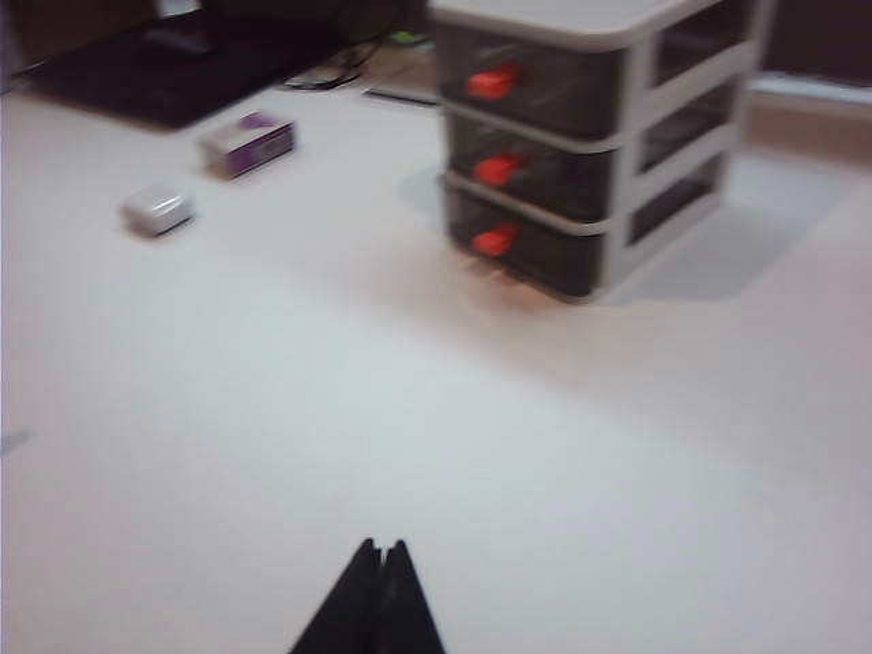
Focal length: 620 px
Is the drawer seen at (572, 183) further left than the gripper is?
No.
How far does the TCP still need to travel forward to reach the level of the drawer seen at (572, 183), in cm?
About 26.8 cm.
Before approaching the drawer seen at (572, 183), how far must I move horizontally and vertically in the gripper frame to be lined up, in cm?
Right 7.4 cm, then down 2.9 cm.
